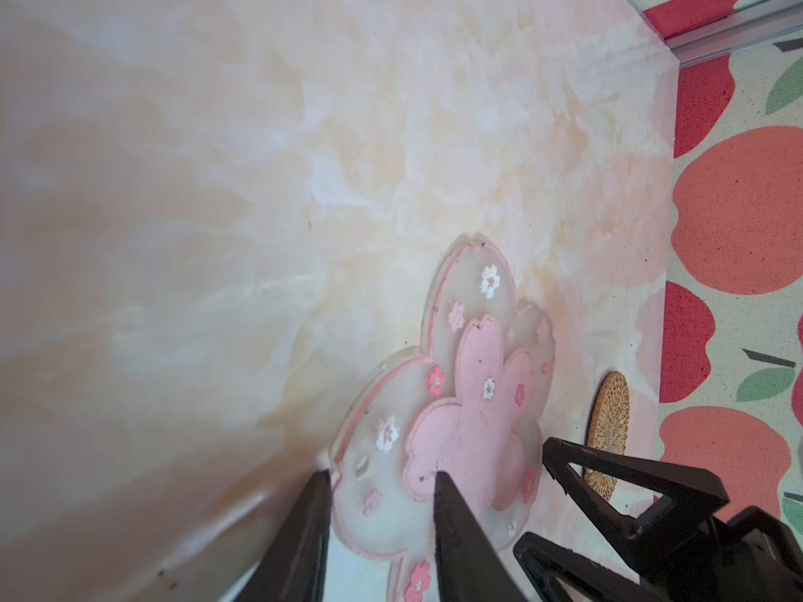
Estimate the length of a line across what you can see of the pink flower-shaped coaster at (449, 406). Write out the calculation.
Actual size ≈ 13.4 cm
Edges: (382, 559), (538, 307)
Size in pixels = √((538 − 382)² + (559 − 307)²) = 296 px
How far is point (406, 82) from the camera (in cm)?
10.9
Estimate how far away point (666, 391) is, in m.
0.509
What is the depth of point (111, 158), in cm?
6.2
